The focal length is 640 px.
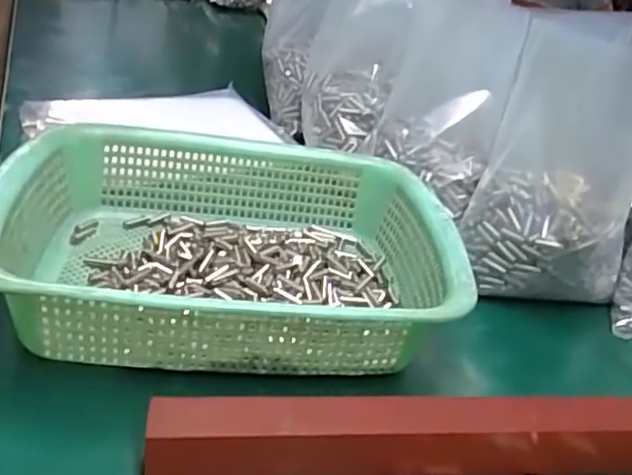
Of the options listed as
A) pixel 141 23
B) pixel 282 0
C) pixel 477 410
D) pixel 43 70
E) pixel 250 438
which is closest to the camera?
pixel 250 438

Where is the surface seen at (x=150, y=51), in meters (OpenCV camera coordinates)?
(-0.397, -0.449, 1.535)

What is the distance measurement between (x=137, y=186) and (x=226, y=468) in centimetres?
27.0

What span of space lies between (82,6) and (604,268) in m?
1.217

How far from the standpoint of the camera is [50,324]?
35.1 cm

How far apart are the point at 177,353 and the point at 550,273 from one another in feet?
0.933

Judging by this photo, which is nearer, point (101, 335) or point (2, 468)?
point (2, 468)

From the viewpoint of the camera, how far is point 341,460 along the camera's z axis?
1.076ft

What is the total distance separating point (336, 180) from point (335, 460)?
10.35 inches

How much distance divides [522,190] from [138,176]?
307mm

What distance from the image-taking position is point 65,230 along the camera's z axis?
478 mm

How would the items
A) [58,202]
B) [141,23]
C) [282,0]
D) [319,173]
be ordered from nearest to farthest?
[58,202] < [319,173] < [282,0] < [141,23]

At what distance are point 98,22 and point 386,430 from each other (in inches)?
49.64

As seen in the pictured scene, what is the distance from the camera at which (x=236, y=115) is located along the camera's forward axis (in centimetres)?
73.5

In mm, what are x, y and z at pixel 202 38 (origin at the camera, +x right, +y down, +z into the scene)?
(-265, -466, 1486)

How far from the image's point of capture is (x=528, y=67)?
49.9 centimetres

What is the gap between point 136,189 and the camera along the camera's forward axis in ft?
1.709

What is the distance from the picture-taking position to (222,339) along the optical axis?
366 millimetres

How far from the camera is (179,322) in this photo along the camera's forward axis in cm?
35.8

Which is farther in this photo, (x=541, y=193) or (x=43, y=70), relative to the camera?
(x=43, y=70)

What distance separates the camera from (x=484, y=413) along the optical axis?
345 mm

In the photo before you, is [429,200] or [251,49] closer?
[429,200]

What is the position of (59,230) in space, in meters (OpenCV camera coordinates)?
(-0.189, -0.006, 0.477)
